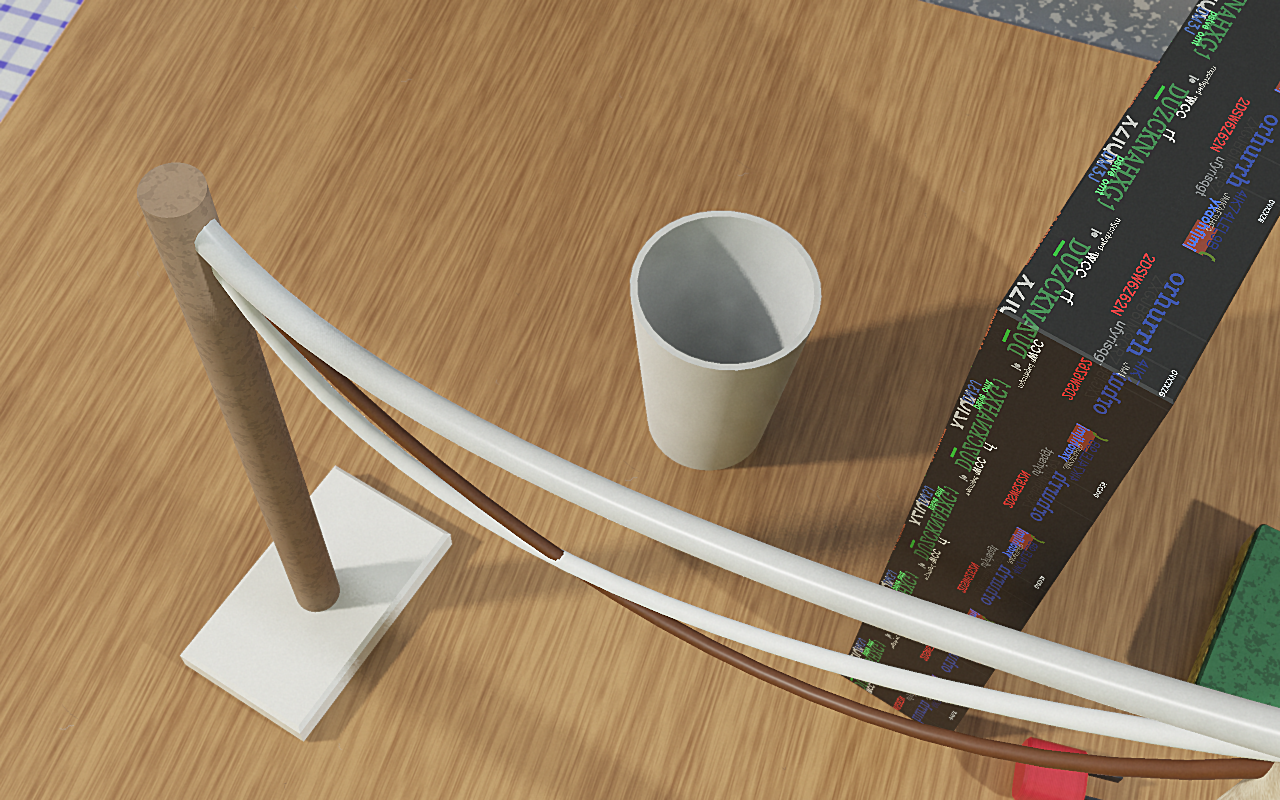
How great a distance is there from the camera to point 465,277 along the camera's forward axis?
80.3 cm

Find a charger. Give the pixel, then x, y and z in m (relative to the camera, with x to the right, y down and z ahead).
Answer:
(1052, 780), at (0.173, 0.160, 0.659)

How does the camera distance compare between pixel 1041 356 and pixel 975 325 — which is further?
pixel 975 325

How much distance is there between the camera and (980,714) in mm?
697

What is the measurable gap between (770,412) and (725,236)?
8.5 centimetres

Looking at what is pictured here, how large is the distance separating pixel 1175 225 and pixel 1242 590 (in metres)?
0.303

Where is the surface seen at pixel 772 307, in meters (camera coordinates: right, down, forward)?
(0.061, -0.042, 0.718)

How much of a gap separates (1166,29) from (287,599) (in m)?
0.584

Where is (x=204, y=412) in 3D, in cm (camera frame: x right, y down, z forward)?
(-21.1, 0.6, 75.8)

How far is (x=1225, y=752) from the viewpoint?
0.353 metres

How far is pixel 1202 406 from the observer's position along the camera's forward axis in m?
0.781

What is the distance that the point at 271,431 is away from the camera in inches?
21.85

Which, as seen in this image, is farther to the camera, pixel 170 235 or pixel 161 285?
pixel 161 285

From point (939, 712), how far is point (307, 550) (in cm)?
27.6

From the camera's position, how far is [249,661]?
0.681 meters

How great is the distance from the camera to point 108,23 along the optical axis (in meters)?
0.879

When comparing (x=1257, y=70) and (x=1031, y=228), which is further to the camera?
(x=1031, y=228)

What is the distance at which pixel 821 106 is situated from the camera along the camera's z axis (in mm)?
868

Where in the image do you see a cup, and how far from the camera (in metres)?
(721,317), 0.743 metres
